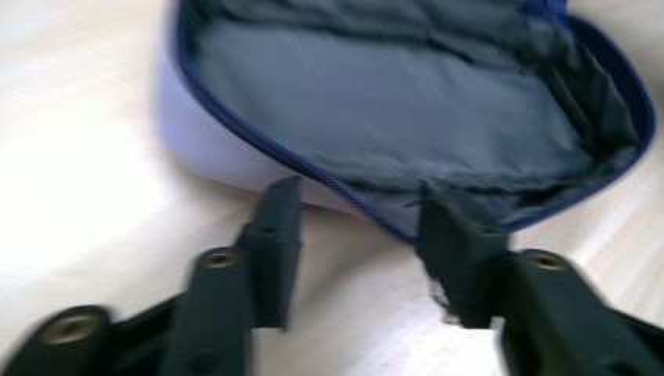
### Looking at this photo, what's the depth of point (55, 72), in millimeters? A rough figure will do.
145 millimeters

### ok so point (340, 119) and point (620, 46), which one is further away from the camera in this shot
Point (620, 46)

### i need the depth for point (545, 243)
Use millimeters. A rough figure will do.
172 millimeters

### In this image, is point (386, 39) over 500 millimeters away from the camera?
No

### Which of these is closer to the viewer: point (5, 160) or point (597, 41)?
Point (5, 160)

